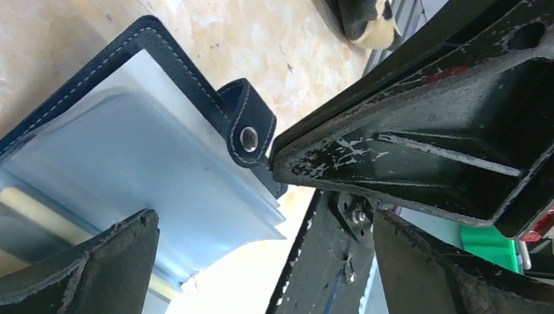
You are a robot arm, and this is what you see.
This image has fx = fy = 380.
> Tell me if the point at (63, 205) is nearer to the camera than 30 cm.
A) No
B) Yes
B)
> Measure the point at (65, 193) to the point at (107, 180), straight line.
1.5 cm
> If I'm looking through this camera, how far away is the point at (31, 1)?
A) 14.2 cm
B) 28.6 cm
A)
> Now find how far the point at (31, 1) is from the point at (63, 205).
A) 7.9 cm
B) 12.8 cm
A)
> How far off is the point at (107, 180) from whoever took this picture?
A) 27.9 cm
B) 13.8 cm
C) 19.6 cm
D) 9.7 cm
B)
